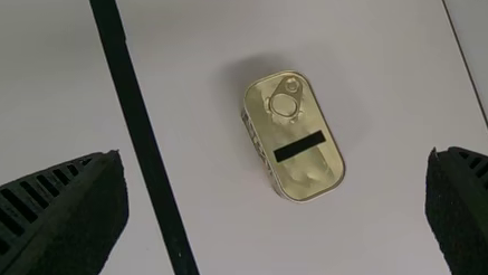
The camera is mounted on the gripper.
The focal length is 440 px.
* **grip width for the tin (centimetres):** 6
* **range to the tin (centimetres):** 34
